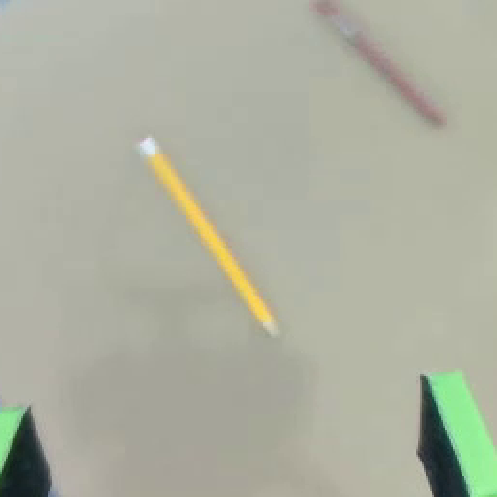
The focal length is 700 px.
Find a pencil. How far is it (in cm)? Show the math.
Position in the image: (154, 156)
Edge pixels: (144, 141), (276, 335)
Size in pixels = sqrt((276 - 144)^2 + (335 - 141)^2) = 235 px
Real size ≈ 17.7 cm
Depth = focal length * real size / size in pixels = 700 * 17.7 / 235 = 52.7 cm
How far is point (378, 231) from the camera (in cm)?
51.7
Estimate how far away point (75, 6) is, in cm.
55.8
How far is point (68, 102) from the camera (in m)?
0.54
